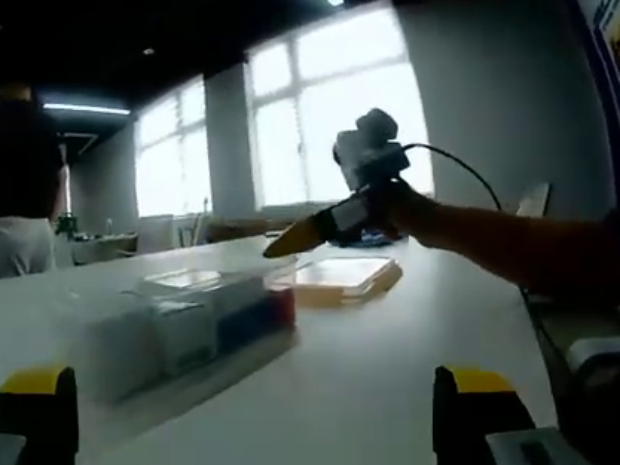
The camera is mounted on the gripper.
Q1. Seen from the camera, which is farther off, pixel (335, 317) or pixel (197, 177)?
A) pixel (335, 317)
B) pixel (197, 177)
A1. B) pixel (197, 177)

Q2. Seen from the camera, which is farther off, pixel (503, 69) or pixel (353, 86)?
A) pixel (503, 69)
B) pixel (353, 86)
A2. B) pixel (353, 86)

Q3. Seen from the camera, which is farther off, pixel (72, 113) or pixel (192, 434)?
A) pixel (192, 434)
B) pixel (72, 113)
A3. B) pixel (72, 113)

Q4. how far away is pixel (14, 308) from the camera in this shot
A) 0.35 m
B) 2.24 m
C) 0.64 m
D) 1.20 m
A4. A) 0.35 m

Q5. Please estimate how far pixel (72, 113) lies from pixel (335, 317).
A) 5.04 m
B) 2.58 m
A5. A) 5.04 m

